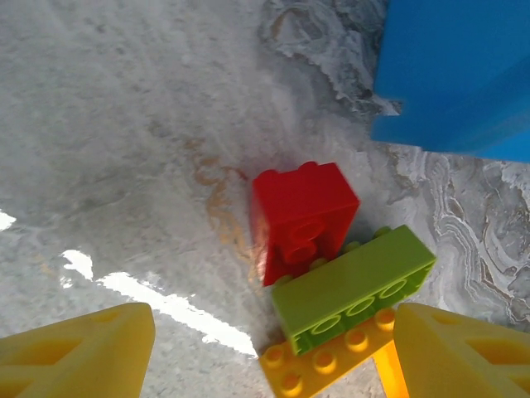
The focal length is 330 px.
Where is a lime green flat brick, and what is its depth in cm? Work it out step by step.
Position in the image: (352, 286)
Edges: (282, 322), (428, 249)
Span in the image = sqrt((428 - 282)^2 + (322 - 249)^2) = 163 px
True span ≈ 6.4 cm
Distance from the camera = focal length * true span / span in the image = 330 * 6.4 / 163 = 13.0 cm
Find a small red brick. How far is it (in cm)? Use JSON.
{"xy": [302, 220], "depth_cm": 10.5}
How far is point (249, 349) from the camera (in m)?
0.150
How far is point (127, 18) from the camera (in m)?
0.105
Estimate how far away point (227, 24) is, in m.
0.114
